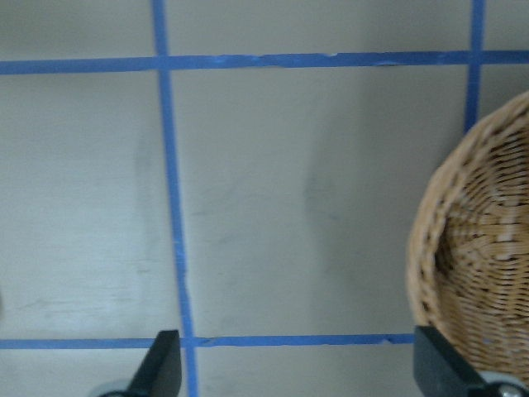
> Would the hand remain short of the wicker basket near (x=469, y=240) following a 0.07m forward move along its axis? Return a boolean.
true
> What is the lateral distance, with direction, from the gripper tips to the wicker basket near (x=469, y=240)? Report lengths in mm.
right 150
